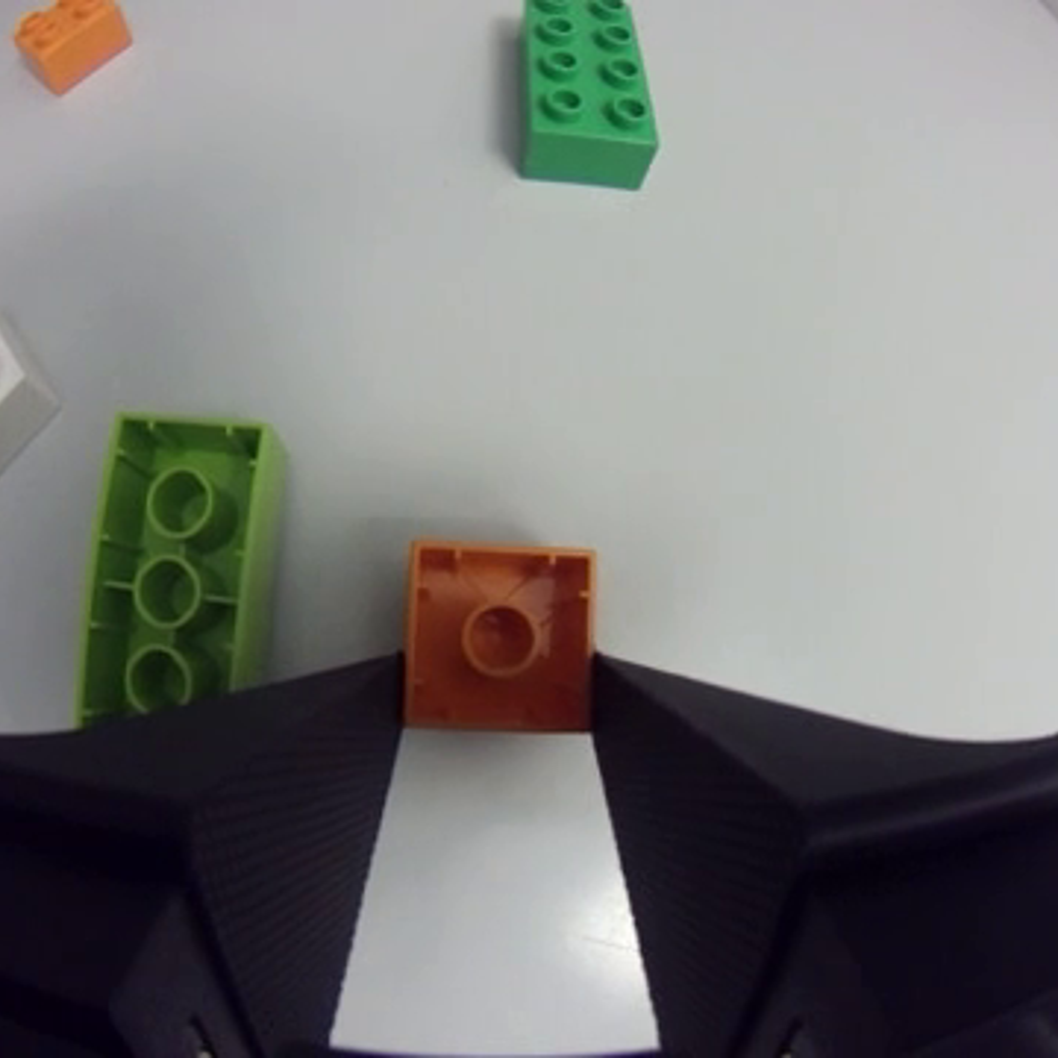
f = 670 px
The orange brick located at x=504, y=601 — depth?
109 millimeters
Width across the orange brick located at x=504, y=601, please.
31 millimeters
